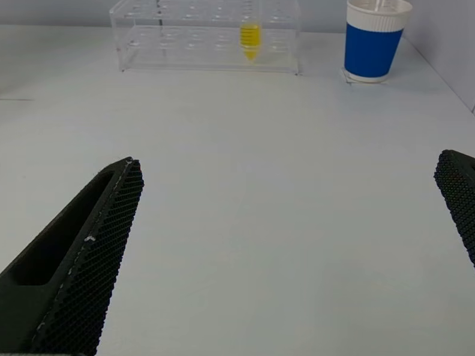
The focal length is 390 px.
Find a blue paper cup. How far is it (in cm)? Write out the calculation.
Location: (374, 26)
Edge pixels: (375, 82), (379, 9)
Apparent size = √((379 − 375)² + (82 − 9)²) = 73 px
Physical size ≈ 9.1 cm
Depth = focal length × physical size / apparent size = 390 × 9.1 / 73 = 48.6 cm
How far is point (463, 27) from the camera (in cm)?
47.0
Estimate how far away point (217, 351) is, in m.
0.218
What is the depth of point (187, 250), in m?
0.275
